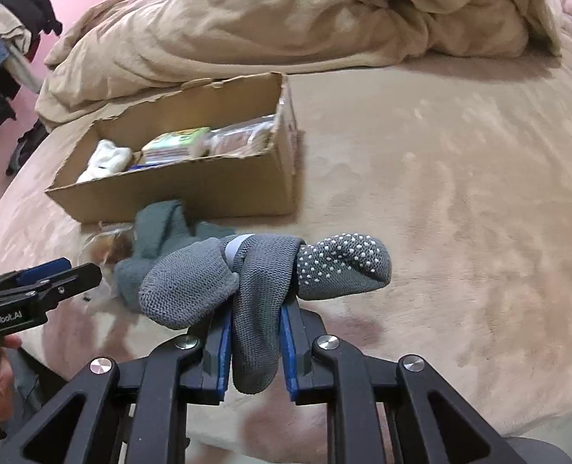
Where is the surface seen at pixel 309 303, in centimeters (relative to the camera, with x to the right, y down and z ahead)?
(1.6, 4.8, 18.4)

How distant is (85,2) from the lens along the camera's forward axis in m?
1.280

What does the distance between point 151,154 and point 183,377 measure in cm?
25.5

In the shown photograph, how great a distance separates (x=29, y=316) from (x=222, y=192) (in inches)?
6.29

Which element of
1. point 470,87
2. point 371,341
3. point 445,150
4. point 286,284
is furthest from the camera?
point 470,87

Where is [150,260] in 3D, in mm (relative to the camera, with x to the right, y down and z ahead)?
(-96, 21, 185)

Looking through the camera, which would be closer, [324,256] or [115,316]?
[324,256]

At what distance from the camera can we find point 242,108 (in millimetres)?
262

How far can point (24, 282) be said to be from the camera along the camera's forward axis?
0.554 ft

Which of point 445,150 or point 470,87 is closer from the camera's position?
point 445,150

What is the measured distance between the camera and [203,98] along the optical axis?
0.843 feet

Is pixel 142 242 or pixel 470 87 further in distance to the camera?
pixel 470 87

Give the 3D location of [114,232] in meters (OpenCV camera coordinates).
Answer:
(-0.140, 0.002, 0.202)

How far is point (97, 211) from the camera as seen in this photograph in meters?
0.236

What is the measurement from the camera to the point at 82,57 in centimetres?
41.5

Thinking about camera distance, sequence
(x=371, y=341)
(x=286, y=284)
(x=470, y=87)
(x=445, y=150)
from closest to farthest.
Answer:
(x=286, y=284), (x=371, y=341), (x=445, y=150), (x=470, y=87)

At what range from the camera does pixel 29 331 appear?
0.216 m

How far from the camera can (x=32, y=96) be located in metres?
1.097

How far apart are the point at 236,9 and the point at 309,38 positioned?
0.373ft

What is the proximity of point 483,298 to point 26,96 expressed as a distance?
2172mm

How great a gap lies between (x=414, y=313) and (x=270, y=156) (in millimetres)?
136

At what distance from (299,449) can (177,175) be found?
204 mm

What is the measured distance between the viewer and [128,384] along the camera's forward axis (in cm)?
6.0
